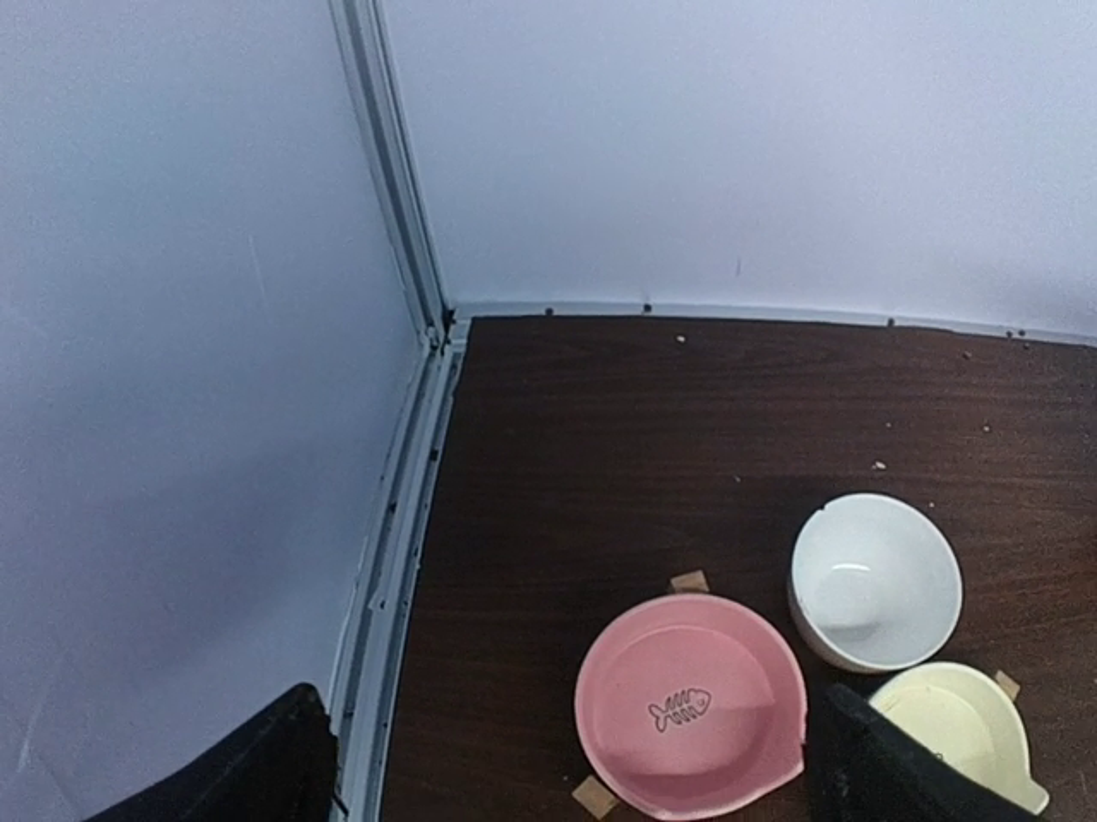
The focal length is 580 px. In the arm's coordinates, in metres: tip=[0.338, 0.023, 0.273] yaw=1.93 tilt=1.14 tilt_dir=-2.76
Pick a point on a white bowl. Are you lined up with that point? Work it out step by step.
White bowl: at (875, 581)
Spot straight below the gripper: (590, 803)
Error right in the picture: about 0.194 m
Error up in the picture: about 0.128 m
Picture right, in the arm's axes = (cos(yaw), sin(yaw)) = (cos(1.93), sin(1.93)) = (-0.352, 0.936)
Picture up, in the arm's axes = (-sin(yaw), cos(yaw)) = (-0.936, -0.352)
Move = error right * picture right + error up * picture up = 0.194 * (-0.352, 0.936) + 0.128 * (-0.936, -0.352) = (-0.188, 0.137) m
New position = tip + move = (0.338, 0.023) + (-0.188, 0.137) = (0.150, 0.160) m
Length of the move = sqrt((-0.188)^2 + 0.137^2) = 0.233 m
Lined up (within 0.02 m)? 0.233 >= 0.02, so no
